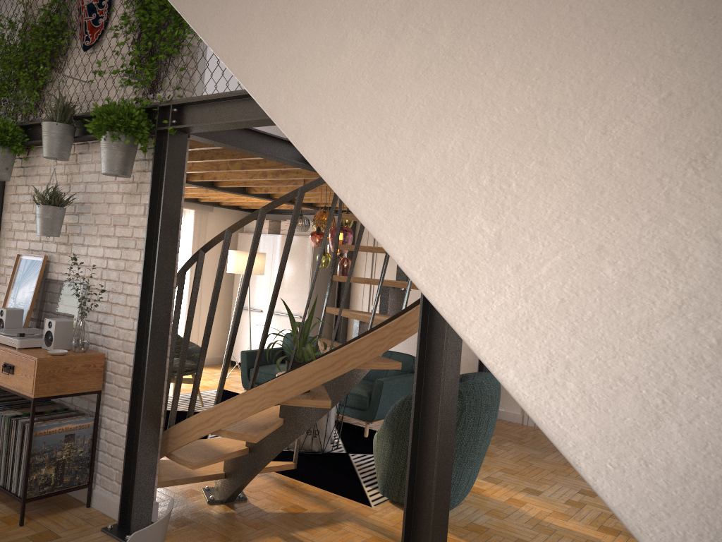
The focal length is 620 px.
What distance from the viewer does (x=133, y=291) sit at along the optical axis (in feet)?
12.7

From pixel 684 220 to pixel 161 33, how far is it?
12.7 ft

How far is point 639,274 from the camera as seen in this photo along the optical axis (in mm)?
406

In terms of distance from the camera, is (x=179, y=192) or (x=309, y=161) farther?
(x=179, y=192)

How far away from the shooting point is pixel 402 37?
1.74 ft

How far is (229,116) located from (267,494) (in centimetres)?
263

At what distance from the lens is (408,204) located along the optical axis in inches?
20.3

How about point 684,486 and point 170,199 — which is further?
point 170,199

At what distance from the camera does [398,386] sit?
20.2 ft

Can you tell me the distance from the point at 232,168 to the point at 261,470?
8.40 ft

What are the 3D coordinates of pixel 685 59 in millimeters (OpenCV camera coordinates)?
(208, -118, 400)

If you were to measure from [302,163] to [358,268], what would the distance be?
4.30m

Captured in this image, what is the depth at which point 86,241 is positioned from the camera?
4.24 m

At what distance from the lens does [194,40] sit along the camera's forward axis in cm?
388

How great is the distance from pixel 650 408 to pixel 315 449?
532 cm

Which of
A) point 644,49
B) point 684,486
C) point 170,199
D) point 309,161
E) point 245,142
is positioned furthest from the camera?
point 245,142

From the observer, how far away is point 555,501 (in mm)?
4722

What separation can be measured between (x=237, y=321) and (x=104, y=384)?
109cm

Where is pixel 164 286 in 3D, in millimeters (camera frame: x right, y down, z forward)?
(-1148, 248, 3654)

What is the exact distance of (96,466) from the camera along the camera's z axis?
3.96 meters

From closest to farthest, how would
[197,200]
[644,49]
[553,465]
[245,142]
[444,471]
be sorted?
[644,49] < [444,471] < [245,142] < [553,465] < [197,200]

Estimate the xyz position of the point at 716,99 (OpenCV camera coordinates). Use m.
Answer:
(0.22, -0.09, 0.39)
